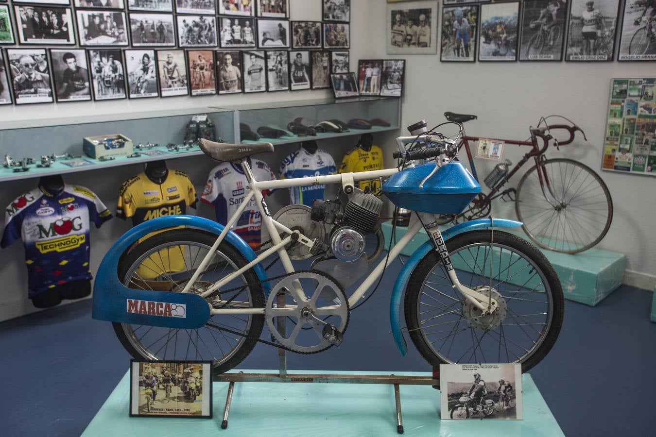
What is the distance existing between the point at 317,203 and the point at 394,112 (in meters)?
3.14

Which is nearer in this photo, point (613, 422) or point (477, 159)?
point (613, 422)

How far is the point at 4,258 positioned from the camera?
359 centimetres

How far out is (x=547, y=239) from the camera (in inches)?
175

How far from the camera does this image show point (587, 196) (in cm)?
419

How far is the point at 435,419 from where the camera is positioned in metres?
2.24

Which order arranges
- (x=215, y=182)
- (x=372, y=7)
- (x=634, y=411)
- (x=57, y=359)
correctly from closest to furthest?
(x=634, y=411), (x=57, y=359), (x=215, y=182), (x=372, y=7)

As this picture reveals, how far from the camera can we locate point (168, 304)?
2271mm

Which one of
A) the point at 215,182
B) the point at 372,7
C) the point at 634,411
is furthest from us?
the point at 372,7

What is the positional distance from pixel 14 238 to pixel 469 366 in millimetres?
2756

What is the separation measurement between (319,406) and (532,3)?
3.34m

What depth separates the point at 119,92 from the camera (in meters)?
3.94

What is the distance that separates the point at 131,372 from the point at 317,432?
752 mm

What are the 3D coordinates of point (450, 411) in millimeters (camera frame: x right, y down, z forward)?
(474, 744, 2211)

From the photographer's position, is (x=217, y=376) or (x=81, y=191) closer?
(x=217, y=376)

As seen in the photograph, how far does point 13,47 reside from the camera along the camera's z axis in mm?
3463

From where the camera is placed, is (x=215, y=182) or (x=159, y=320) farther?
(x=215, y=182)

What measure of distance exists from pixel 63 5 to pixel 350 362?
2.80 meters

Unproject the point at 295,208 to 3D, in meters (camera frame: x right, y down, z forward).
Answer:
(-0.13, -0.04, 2.35)

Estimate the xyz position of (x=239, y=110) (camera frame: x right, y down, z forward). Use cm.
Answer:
(-63, -77, 410)

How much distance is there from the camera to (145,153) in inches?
148

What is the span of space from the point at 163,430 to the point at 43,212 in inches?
73.0

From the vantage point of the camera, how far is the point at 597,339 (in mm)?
3346
